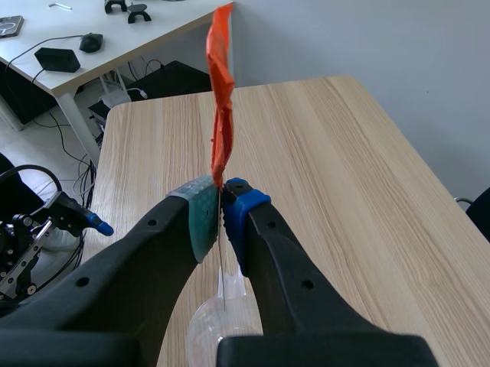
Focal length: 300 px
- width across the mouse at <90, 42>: 6.2 cm
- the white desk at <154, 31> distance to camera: 99.3 cm
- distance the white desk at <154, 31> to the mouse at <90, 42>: 20.6 cm
